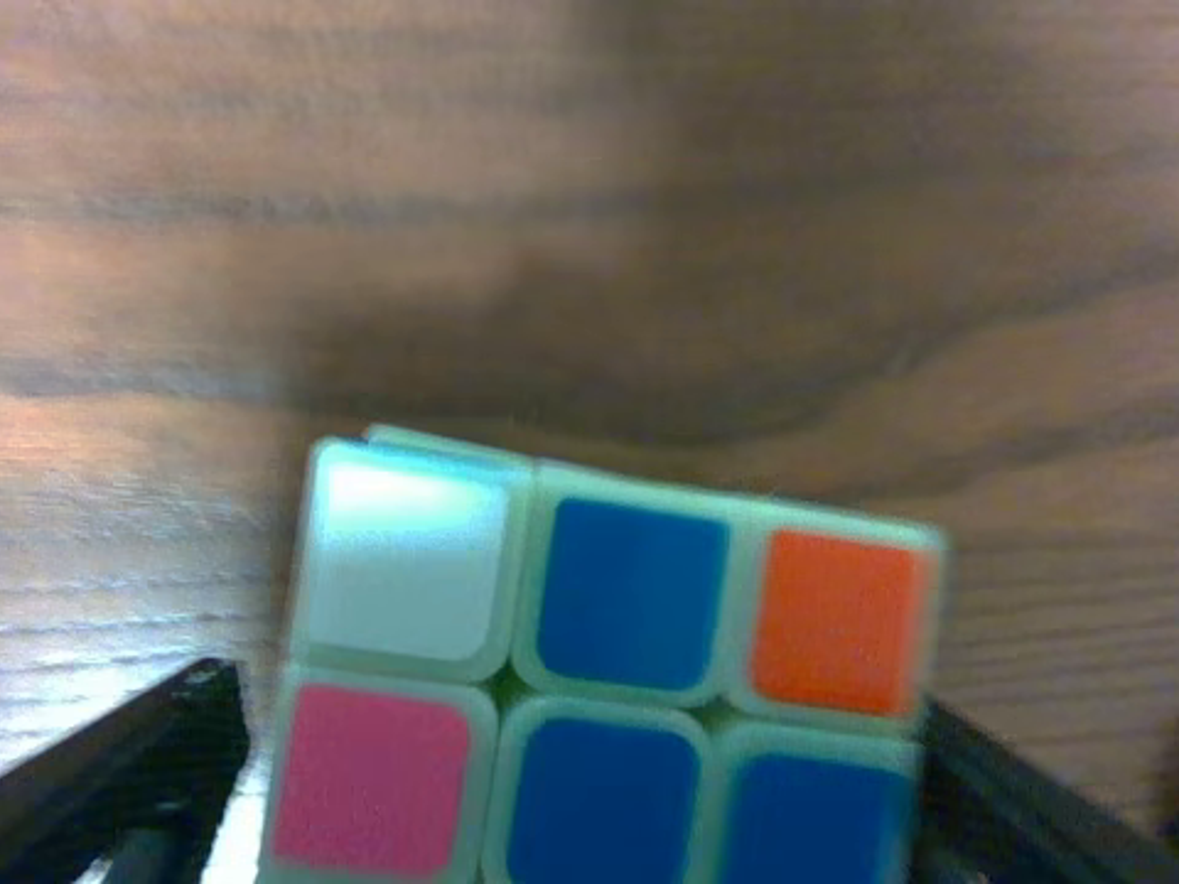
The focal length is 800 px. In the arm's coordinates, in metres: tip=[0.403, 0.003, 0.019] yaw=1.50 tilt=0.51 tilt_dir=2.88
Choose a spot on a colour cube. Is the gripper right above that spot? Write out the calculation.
Colour cube: at (607, 666)
Spot straight below the gripper: (536, 731)
Offset right in the picture ~ 0.002 m
Offset up in the picture ~ 0.013 m
Picture right, in the arm's axes = (cos(yaw), sin(yaw)) = (cos(1.50), sin(1.50)) = (0.071, 0.997)
Picture up, in the arm's axes = (-sin(yaw), cos(yaw)) = (-0.997, 0.071)
Move = offset right * picture right + offset up * picture up = 0.002 * (0.071, 0.997) + 0.013 * (-0.997, 0.071) = (-0.013, 0.003) m
Target = tip + move = (0.403, 0.003) + (-0.013, 0.003) = (0.390, 0.006) m
Distance to move = sqrt((-0.013)**2 + 0.003**2) = 0.013 m
Lined up (within 0.02 m)? 0.013 < 0.02, so yes
